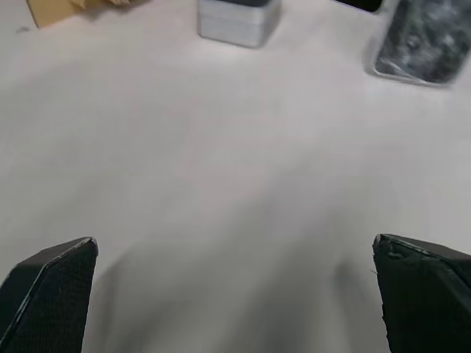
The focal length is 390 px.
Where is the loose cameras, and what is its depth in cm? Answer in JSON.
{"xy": [239, 14], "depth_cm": 21.5}
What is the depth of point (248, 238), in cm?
13.8
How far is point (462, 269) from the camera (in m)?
0.070
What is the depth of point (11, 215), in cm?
14.8
